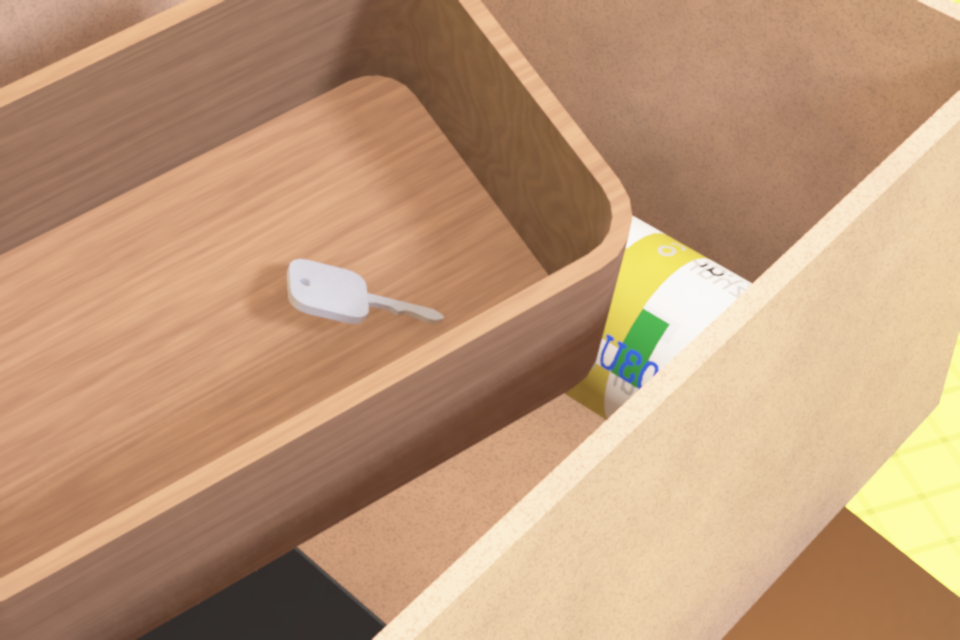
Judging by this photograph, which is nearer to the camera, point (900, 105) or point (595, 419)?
point (900, 105)

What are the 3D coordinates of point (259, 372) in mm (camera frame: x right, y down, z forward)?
(-69, 16, 640)

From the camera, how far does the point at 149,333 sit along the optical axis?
64.3 centimetres

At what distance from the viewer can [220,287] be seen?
652 millimetres

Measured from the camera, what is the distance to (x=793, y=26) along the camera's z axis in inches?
27.35

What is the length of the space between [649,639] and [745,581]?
0.063 meters

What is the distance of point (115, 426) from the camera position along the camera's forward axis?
0.628 meters

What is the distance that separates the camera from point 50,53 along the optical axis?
0.729 meters

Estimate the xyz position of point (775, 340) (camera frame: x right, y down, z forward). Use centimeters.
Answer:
(8.3, 0.6, 57.9)

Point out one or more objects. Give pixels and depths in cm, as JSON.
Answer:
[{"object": "key", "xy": [343, 295], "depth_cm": 63.9}]

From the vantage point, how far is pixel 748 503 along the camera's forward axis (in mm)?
635

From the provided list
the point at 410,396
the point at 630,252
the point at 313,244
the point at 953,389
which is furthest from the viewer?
the point at 953,389

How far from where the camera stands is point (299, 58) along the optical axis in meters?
0.661

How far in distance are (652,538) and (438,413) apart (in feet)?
0.235

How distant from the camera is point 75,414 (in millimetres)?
629

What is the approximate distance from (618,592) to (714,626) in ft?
0.337

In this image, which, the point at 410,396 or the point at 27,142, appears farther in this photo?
the point at 27,142

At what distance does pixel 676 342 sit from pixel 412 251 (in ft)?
0.319
